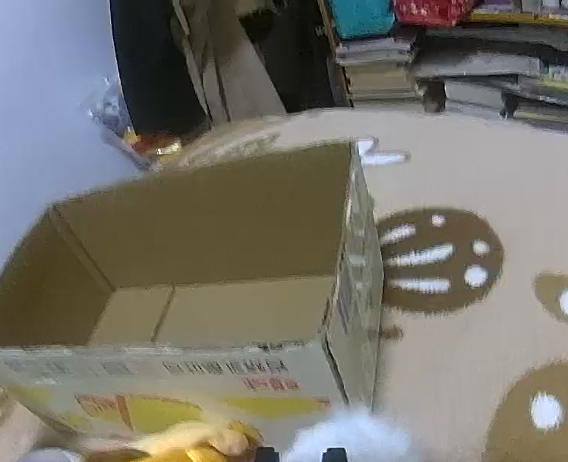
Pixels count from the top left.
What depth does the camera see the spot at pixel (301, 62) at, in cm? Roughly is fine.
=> 125 cm
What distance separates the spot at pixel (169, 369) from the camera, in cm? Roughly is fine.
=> 20 cm
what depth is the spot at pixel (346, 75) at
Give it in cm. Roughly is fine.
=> 118 cm
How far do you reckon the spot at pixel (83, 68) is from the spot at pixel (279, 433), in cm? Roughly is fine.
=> 129 cm
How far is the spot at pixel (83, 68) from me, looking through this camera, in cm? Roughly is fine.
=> 122 cm
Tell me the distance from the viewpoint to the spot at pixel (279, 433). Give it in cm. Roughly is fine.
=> 23 cm
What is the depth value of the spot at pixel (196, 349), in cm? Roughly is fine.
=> 18 cm
